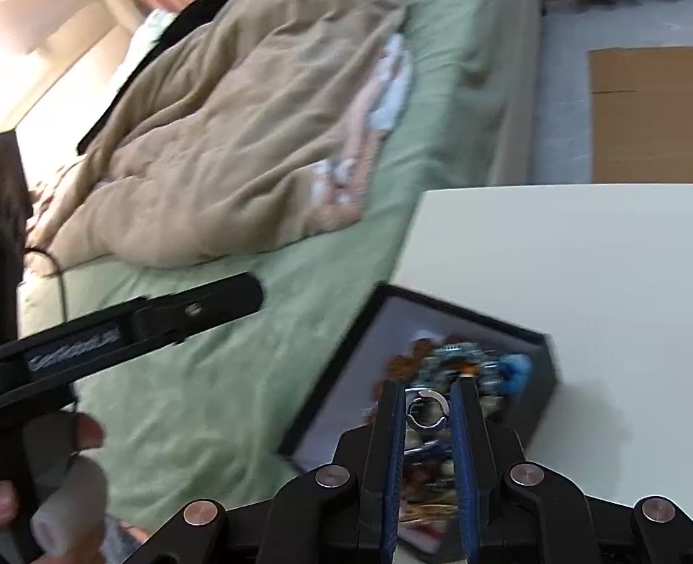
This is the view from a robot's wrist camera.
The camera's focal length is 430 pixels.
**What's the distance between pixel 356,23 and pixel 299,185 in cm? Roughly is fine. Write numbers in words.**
thirty-two centimetres

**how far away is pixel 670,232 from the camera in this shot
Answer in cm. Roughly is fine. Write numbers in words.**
twenty-two centimetres

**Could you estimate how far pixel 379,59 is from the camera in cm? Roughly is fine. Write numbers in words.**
fifty-two centimetres

